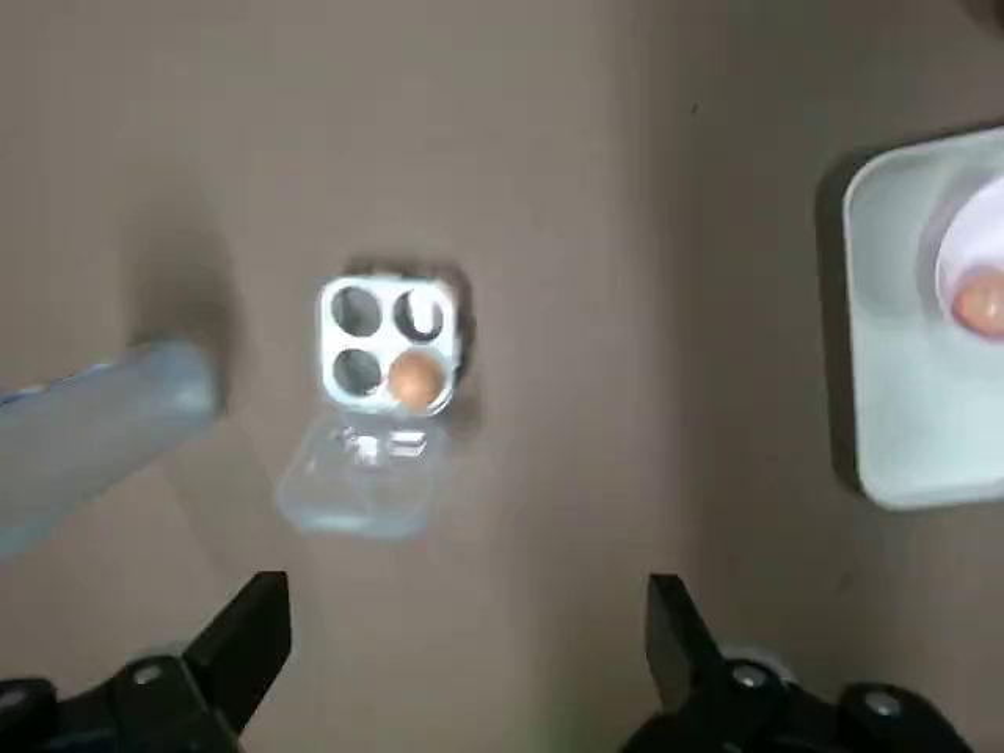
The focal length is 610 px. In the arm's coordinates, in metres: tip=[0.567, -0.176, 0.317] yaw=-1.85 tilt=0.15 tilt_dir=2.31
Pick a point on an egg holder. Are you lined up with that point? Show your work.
Egg holder: pixel (374, 317)
Spot straight below the gripper: (535, 342)
Gap right in the image ≈ -0.124 m
Gap up in the image ≈ 0.020 m
Image right, in the arm's axes = (cos(yaw), sin(yaw)) = (cos(-1.85), sin(-1.85)) = (-0.276, -0.961)
Image up, in the arm's axes = (-sin(yaw), cos(yaw)) = (0.961, -0.276)
Move = gap right · image right + gap up · image up = -0.124 · (-0.276, -0.961) + 0.020 · (0.961, -0.276) = (0.053, 0.114) m
Target = tip + move = (0.567, -0.176) + (0.053, 0.114) = (0.620, -0.062) m
Distance to move = √(0.053² + 0.114²) = 0.126 m
Lined up (within 0.02 m)? 0.126 ≥ 0.02, so no
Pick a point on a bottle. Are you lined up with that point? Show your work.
Bottle: pixel (79, 432)
Spot straight below the gripper: (535, 342)
Gap right in the image ≈ -0.280 m
Gap up in the image ≈ -0.033 m
Image right, in the arm's axes = (cos(yaw), sin(yaw)) = (cos(-1.85), sin(-1.85)) = (-0.276, -0.961)
Image up, in the arm's axes = (-sin(yaw), cos(yaw)) = (0.961, -0.276)
Move = gap right · image right + gap up · image up = -0.280 · (-0.276, -0.961) + (-0.033) · (0.961, -0.276) = (0.046, 0.278) m
Target = tip + move = (0.567, -0.176) + (0.046, 0.278) = (0.613, 0.102) m
Distance to move = √(0.046² + 0.278²) = 0.282 m
Lined up (within 0.02 m)? 0.282 ≥ 0.02, so no
